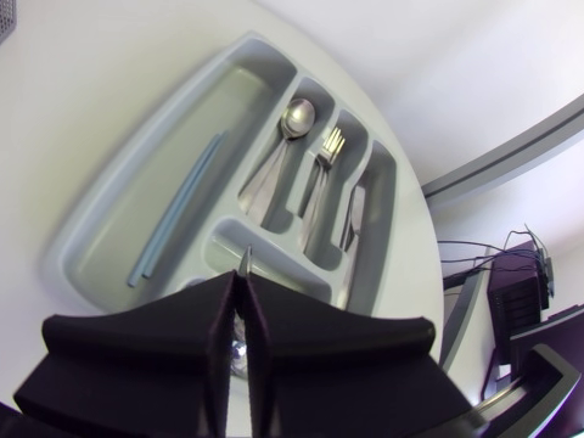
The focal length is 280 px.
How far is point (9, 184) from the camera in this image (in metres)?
0.134

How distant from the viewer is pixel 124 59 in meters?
0.234

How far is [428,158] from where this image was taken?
0.779m

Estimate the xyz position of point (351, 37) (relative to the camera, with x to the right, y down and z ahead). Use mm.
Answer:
(150, -399, 514)

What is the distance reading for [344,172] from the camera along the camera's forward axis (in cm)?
35.1

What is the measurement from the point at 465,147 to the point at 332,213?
25.52 inches

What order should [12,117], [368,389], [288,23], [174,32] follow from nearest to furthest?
[368,389], [12,117], [174,32], [288,23]

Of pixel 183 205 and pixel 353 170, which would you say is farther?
pixel 353 170

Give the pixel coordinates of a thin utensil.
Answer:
(246, 257)

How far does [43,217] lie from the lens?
0.496 feet

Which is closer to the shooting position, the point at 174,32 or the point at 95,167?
the point at 95,167

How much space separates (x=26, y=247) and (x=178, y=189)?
0.146m

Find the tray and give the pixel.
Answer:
(157, 147)

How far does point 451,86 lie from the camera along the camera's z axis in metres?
0.554

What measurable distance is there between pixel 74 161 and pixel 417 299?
0.505 meters

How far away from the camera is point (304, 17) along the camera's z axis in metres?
0.489

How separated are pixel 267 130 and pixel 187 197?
0.316 feet

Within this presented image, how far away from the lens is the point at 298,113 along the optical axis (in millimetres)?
338

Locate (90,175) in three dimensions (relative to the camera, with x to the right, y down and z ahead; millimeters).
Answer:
(-167, -35, 185)
